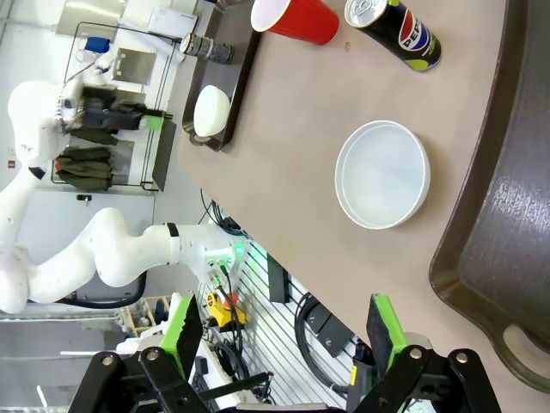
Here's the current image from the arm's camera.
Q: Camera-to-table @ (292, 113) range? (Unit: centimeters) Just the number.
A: 48.9
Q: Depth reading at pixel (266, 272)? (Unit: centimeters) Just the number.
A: 78.4
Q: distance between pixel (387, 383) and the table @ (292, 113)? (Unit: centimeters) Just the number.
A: 46.2
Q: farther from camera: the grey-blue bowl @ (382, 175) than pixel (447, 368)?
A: yes
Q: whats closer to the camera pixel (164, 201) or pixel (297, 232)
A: pixel (297, 232)
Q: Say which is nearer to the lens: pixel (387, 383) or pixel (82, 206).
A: pixel (387, 383)
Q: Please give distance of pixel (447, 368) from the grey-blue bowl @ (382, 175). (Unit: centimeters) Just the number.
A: 28.9
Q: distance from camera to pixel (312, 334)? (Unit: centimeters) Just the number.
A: 64.5
